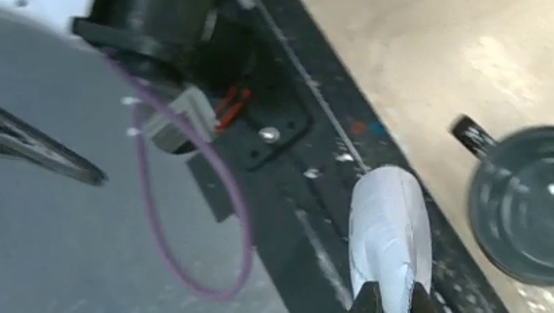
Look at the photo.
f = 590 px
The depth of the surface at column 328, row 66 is forty-nine centimetres.
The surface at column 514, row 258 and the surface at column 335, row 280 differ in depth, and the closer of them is the surface at column 514, row 258.
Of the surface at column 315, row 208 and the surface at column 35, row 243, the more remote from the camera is the surface at column 35, row 243.
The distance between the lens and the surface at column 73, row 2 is forty-one centimetres.
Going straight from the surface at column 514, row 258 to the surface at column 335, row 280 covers fifteen centimetres.
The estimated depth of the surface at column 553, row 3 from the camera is forty centimetres.
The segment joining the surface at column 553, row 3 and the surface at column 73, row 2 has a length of thirty-three centimetres.
